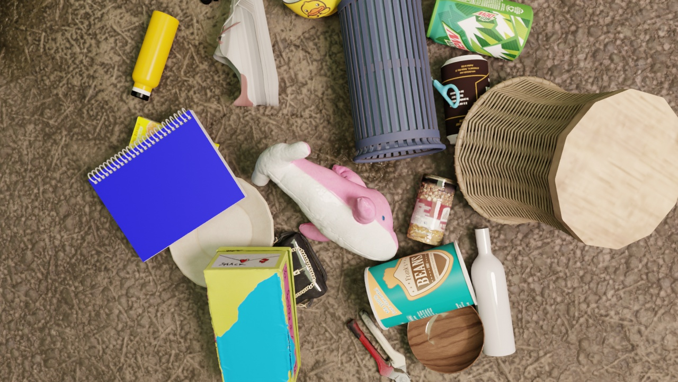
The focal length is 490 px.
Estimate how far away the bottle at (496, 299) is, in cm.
76.9
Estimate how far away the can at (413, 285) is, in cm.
74.3
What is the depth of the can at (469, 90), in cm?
76.0
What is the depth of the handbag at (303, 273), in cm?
79.9
